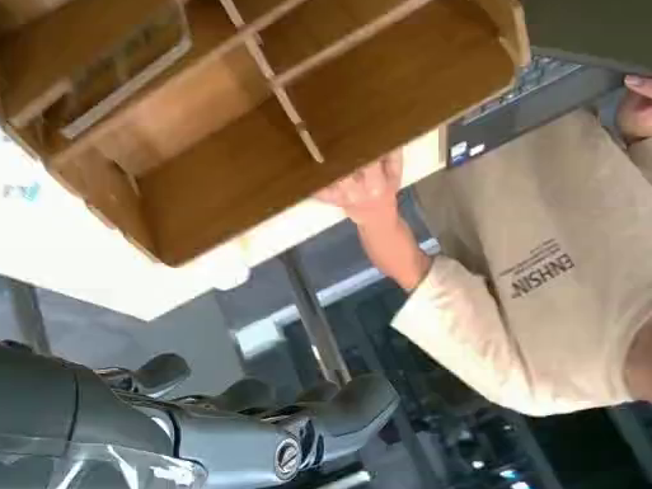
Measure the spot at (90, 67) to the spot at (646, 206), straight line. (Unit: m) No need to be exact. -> 0.91 metres
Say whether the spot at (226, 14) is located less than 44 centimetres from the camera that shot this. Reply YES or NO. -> YES
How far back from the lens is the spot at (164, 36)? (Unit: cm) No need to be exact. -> 20 centimetres
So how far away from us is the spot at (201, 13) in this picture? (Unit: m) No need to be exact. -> 0.23 metres
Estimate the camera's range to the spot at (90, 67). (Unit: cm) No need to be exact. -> 21 centimetres
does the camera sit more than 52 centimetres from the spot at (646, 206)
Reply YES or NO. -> YES
